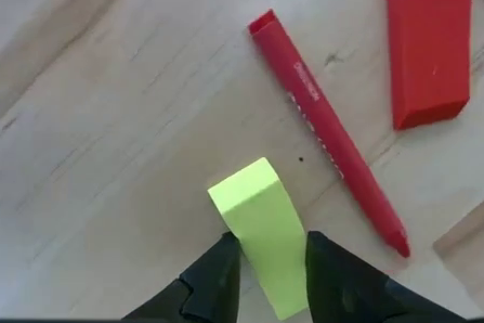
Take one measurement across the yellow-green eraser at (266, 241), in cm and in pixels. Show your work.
Physical size ≈ 1.7 cm
Edges: (245, 254), (301, 223)
Apparent size = √((301 - 245)² + (254 - 223)²) = 64 px
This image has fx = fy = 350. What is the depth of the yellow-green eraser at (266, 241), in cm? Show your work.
Distance from the camera = focal length × physical size / apparent size = 350 × 1.7 / 64 = 9.3 cm
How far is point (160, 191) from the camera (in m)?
0.09
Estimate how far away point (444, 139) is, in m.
0.10
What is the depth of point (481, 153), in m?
0.10
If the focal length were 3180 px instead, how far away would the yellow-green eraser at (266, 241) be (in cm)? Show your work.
Distance from the camera = focal length × physical size / apparent size = 3180 × 1.7 / 64 = 84.5 cm
